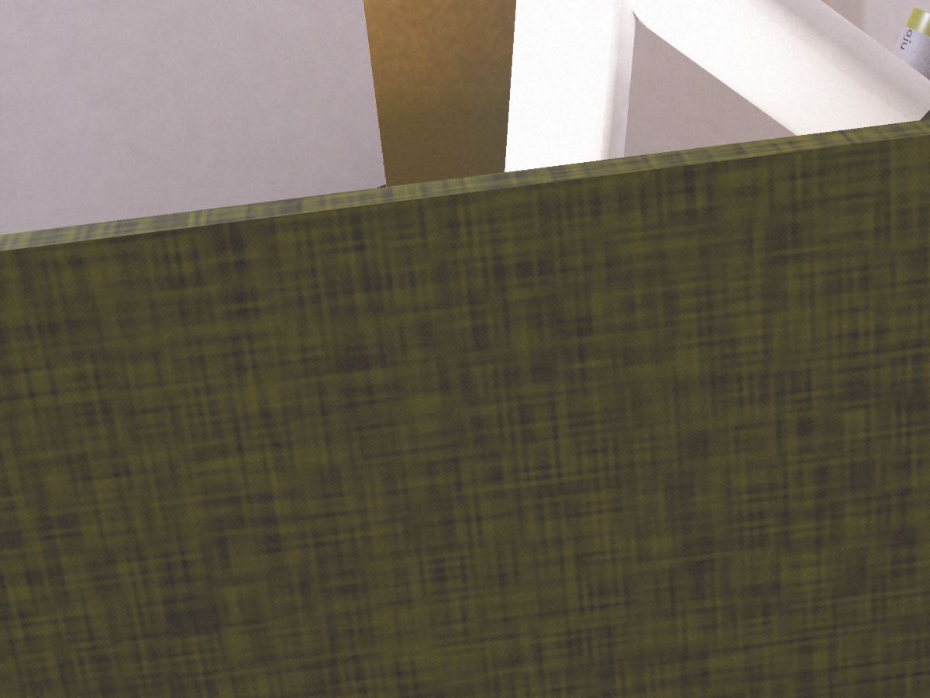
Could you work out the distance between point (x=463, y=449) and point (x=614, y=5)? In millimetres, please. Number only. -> 424
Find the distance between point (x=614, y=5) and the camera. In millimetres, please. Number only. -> 1073
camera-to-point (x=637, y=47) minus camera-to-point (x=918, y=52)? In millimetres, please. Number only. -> 2924
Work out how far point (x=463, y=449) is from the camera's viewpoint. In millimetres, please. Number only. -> 746
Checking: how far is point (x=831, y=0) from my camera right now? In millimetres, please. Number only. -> 3745
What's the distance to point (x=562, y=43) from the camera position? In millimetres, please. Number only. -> 1074
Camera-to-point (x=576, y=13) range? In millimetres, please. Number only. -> 1068
